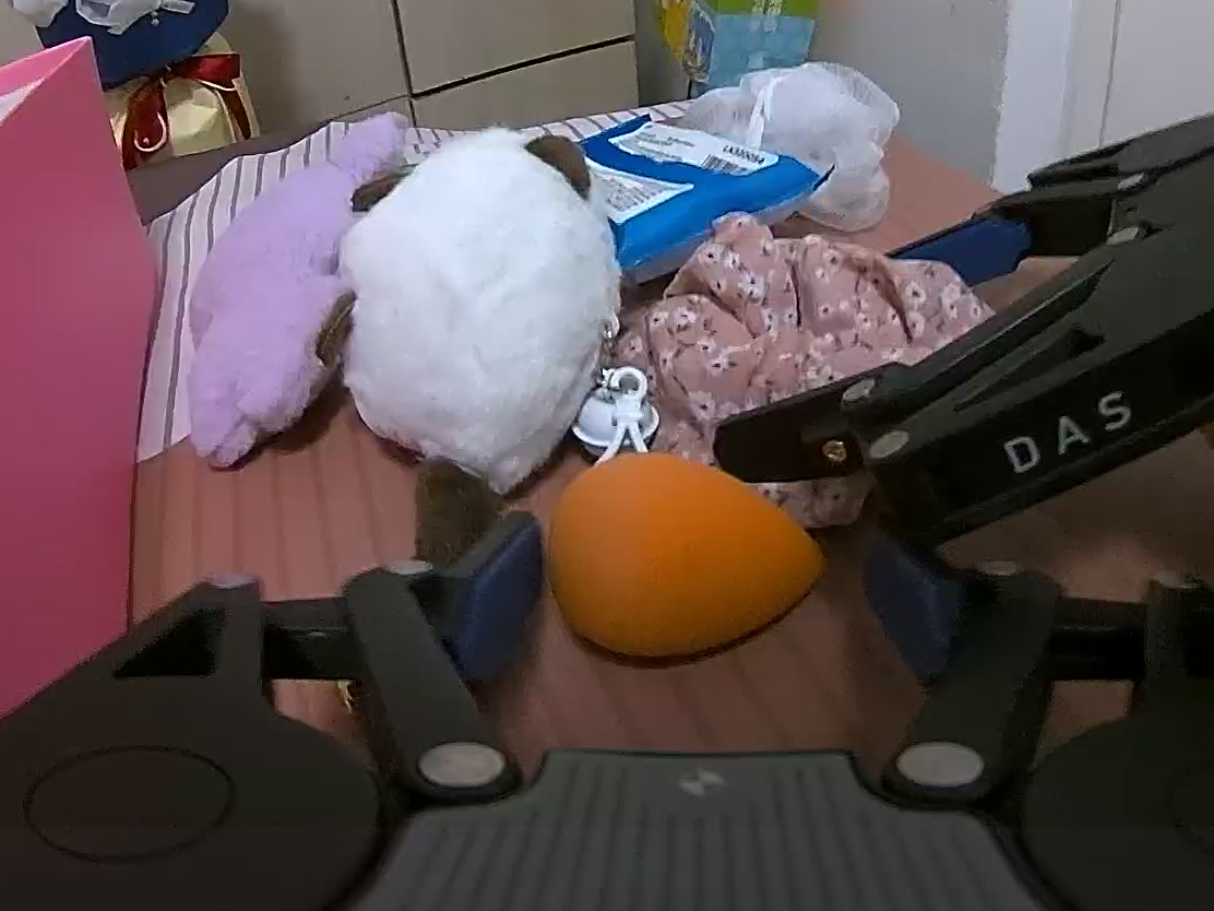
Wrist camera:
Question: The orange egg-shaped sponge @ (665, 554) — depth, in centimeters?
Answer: Looks like 14.2 cm.

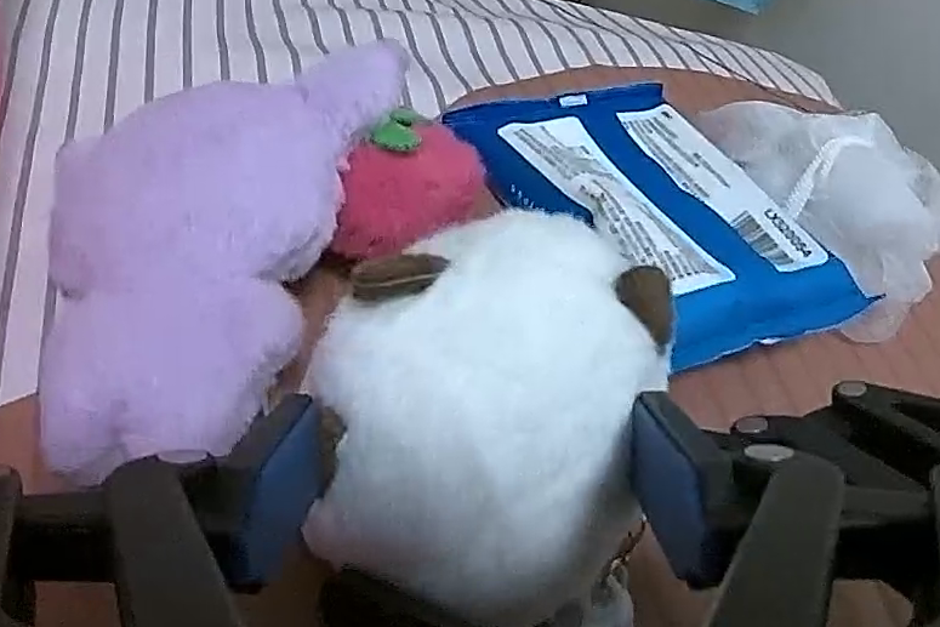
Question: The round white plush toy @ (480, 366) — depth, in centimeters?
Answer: Looks like 14.3 cm.

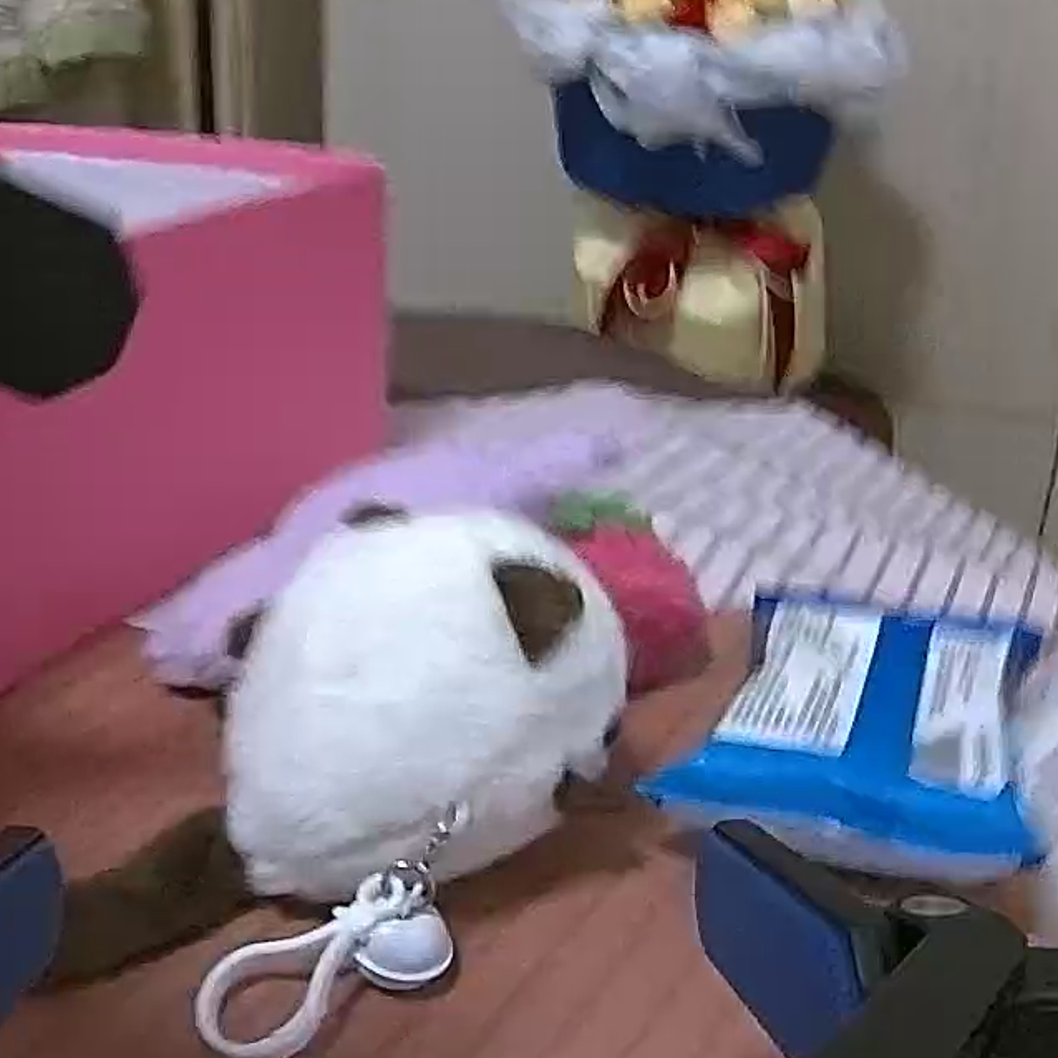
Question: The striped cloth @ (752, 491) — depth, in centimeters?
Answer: Looks like 43.4 cm.

